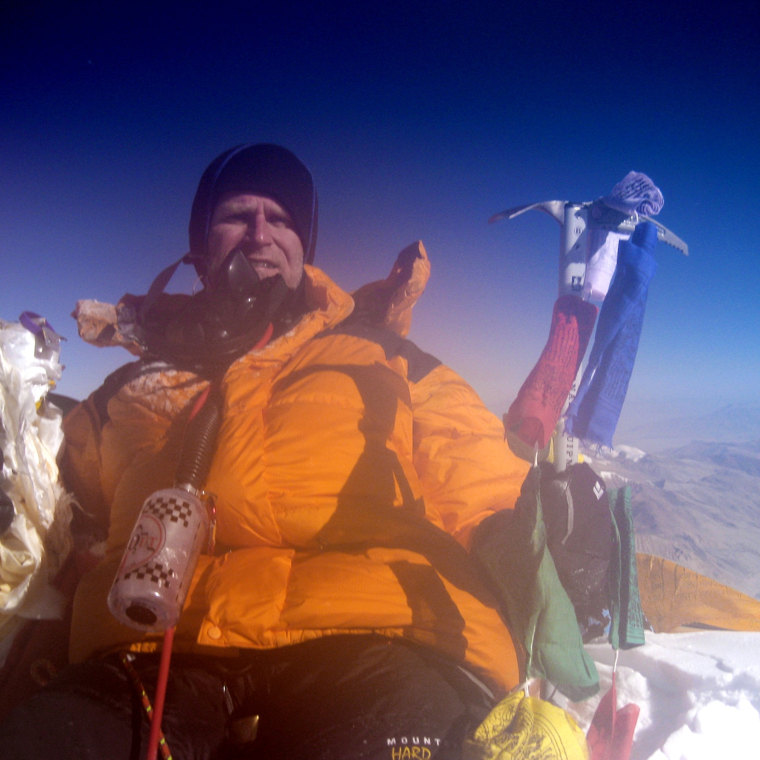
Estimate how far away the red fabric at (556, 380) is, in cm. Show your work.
Opposite edges: (582, 299), (521, 441)
Real size ≈ 17.3 cm
Size in the image = √((582 - 521)² + (441 - 299)²) = 155 px
Focal length ≈ 810 px
Depth = focal length · real size / size in the image = 810 · 17.3 / 155 = 90.4 cm
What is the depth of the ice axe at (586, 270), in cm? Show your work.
Opposite edges: (562, 200), (562, 470)
Real size ≈ 33.5 cm
Size in the image = 470 - 200 = 270 px
Depth = focal length · real size / size in the image = 810 · 33.5 / 270 = 100.5 cm
